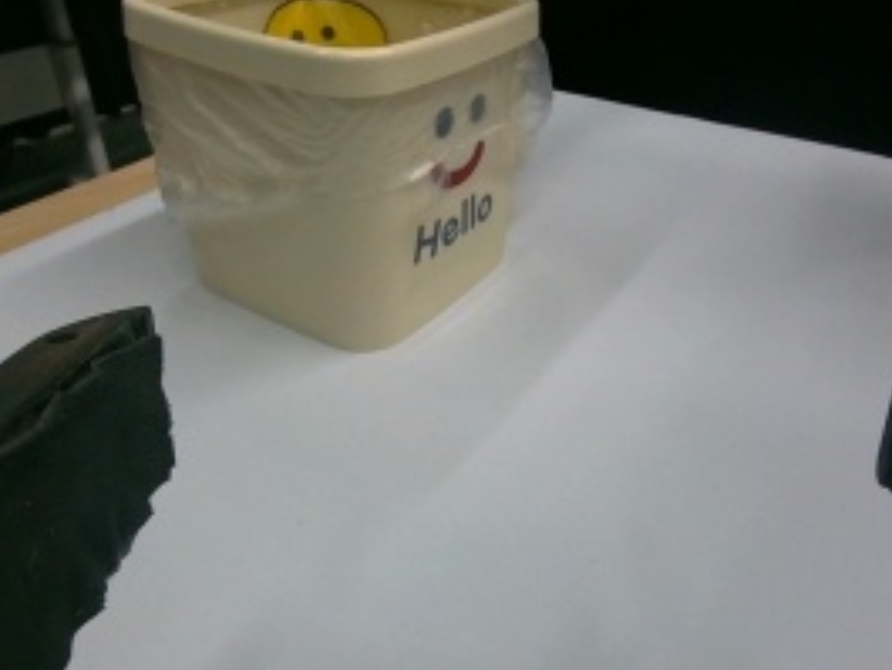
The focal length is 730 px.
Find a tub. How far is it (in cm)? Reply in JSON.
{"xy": [331, 247], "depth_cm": 33.3}
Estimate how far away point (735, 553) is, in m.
0.267
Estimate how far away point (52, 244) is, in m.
0.453
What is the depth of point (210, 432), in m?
0.314
